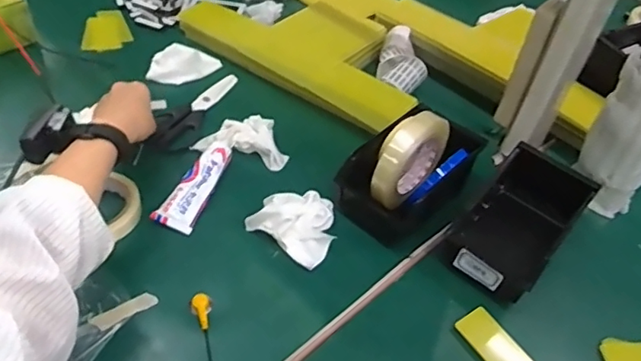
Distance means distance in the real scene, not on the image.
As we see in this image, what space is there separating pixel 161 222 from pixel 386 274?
0.256m

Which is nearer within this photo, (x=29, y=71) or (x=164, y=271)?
(x=164, y=271)

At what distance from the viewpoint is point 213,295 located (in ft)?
1.825

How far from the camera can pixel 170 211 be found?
2.014 ft

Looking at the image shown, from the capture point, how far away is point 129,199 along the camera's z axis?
614 mm

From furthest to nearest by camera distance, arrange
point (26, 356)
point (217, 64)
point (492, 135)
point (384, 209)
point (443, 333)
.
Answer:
1. point (217, 64)
2. point (492, 135)
3. point (384, 209)
4. point (443, 333)
5. point (26, 356)

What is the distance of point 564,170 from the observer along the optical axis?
2.031 feet

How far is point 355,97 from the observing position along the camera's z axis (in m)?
0.755

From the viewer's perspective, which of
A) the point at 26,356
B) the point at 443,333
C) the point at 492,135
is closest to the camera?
the point at 26,356

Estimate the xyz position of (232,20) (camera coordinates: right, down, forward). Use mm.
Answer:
(-139, -252, 855)

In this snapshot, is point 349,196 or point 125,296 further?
point 349,196

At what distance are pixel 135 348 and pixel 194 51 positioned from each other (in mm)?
479

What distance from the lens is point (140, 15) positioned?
895 millimetres

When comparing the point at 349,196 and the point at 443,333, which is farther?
the point at 349,196

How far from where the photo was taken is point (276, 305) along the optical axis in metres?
0.553

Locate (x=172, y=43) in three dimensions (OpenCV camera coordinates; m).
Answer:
(-0.229, -0.211, 0.835)

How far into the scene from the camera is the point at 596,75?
0.755m

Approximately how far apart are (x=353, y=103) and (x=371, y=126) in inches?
1.99

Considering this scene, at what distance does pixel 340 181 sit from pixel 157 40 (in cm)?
42.7

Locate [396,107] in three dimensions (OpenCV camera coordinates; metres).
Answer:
(0.102, -0.099, 0.732)

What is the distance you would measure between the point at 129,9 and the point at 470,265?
0.694 meters

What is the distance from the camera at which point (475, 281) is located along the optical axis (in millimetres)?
564

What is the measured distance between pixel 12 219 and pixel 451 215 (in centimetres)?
44.4
